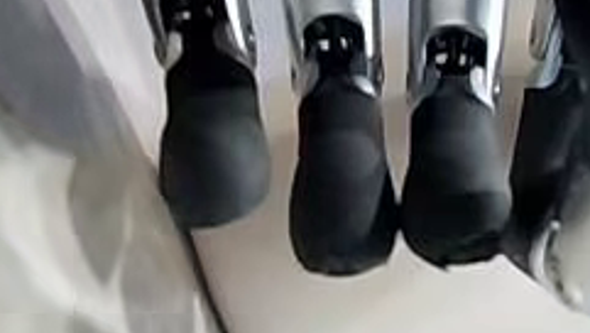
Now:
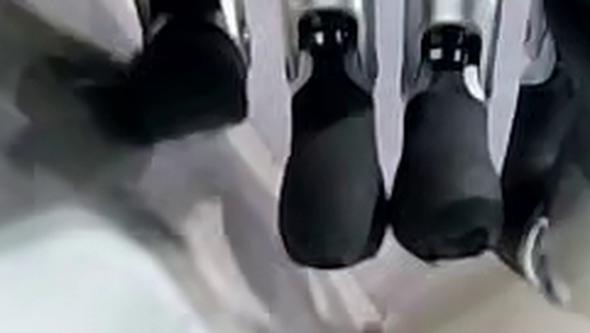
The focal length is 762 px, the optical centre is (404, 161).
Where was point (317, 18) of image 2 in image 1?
on the gripper
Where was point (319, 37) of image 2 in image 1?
on the gripper
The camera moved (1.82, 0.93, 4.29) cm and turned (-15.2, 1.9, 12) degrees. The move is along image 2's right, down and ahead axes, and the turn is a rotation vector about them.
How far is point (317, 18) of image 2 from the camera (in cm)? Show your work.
Same point in image 1: it moves with the camera, so can't triangulate
Depth ≈ 13.7 cm
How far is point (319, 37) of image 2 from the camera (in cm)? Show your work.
Same point in image 1: it moves with the camera, so can't triangulate
Depth ≈ 13.8 cm
